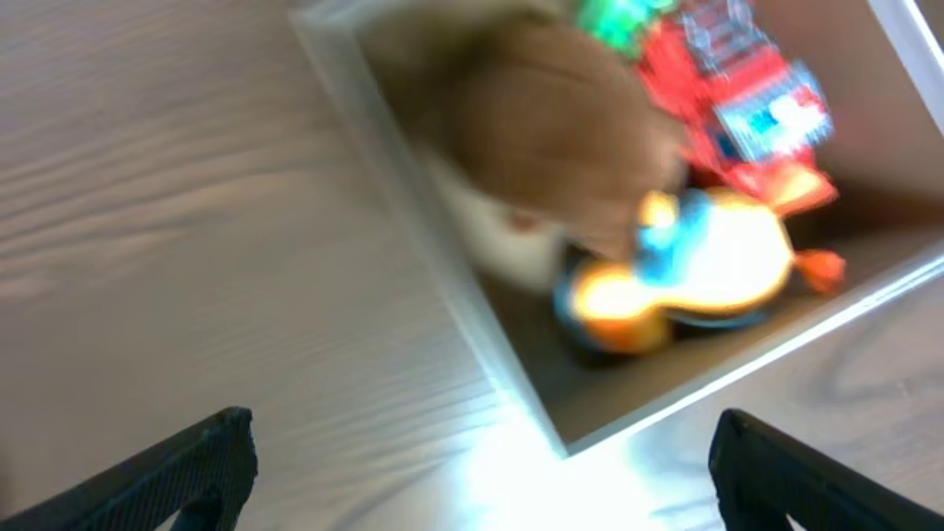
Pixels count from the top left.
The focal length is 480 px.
How far laterally do the gripper fingers have to travel to be aligned with the brown plush toy in metres? 0.019 m right
How far laterally do the gripper fingers have to travel to be aligned with the container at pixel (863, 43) in metres? 0.150 m right
Do the fingers need to come up or go down in the wrist cam's view to aim at the container? Up
How far forward, along the gripper's axis, is the container from the tips of the jaws in metres? 0.133 m
how far is the brown plush toy in front of gripper along the direction its pointing
Report lengths in metres. 0.136 m
